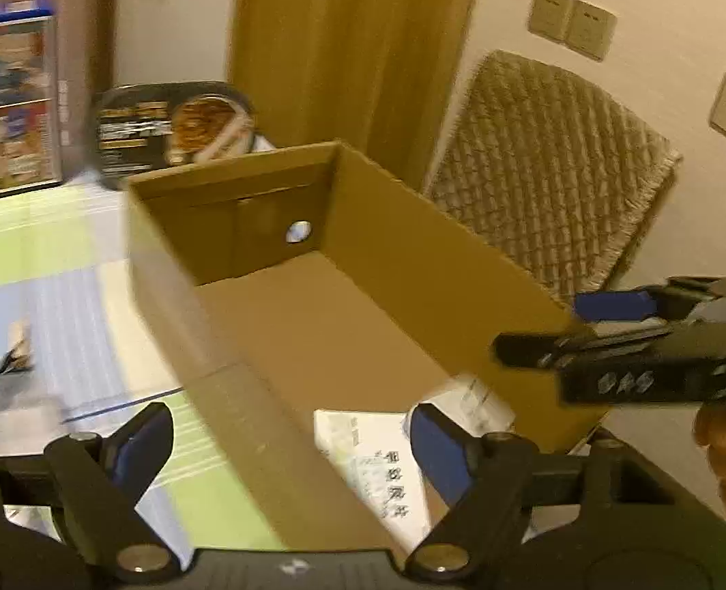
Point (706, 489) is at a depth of 28.5 inches.
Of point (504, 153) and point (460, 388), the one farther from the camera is point (504, 153).
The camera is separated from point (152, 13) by 35.3 inches.
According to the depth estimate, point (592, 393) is 7.2 inches from the camera.
